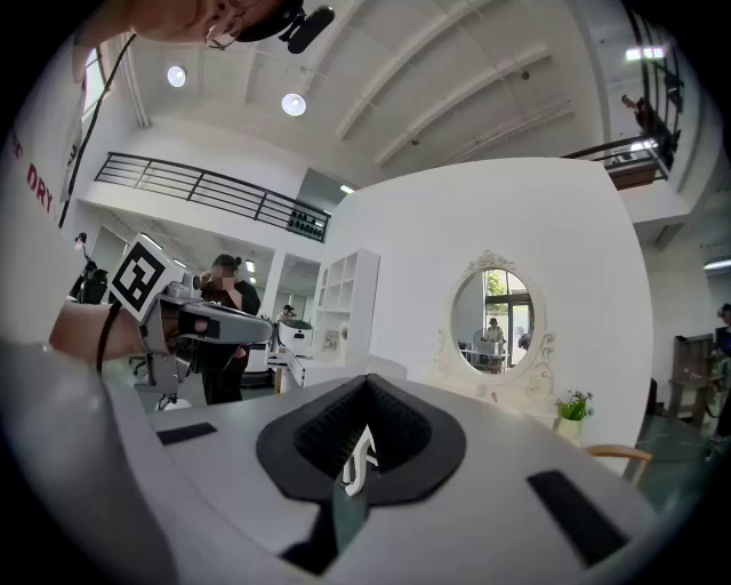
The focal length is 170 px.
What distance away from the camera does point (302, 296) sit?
5.04 metres

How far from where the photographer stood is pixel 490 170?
0.94m

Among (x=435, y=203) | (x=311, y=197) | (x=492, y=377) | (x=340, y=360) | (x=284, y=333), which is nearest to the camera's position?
(x=492, y=377)

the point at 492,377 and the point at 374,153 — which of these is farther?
the point at 374,153

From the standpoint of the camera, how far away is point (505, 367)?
2.258ft

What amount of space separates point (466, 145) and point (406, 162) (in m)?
1.82

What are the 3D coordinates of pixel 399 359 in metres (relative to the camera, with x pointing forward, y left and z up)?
(1.305, -0.257, -0.545)

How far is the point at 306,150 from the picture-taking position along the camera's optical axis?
13.449ft

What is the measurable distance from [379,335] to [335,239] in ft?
8.13

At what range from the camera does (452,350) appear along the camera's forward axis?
94.1 centimetres

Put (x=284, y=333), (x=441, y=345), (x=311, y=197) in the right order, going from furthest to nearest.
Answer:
(x=311, y=197) → (x=284, y=333) → (x=441, y=345)

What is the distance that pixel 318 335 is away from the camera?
2296 millimetres

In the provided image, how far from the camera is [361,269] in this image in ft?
5.69

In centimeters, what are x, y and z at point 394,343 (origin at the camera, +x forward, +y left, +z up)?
(139.2, -23.1, -43.8)

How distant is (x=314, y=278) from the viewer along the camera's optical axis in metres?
4.85

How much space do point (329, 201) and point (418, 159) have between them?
294.3 cm

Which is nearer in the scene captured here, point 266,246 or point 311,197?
point 266,246

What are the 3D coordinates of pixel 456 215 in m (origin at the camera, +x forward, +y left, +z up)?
(1.124, -0.655, 0.552)

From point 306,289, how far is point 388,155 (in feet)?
15.49

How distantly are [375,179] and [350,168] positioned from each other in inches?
34.35

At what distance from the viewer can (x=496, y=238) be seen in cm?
84.4

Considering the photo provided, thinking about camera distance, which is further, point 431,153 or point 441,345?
point 431,153

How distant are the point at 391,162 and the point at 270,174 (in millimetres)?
3552
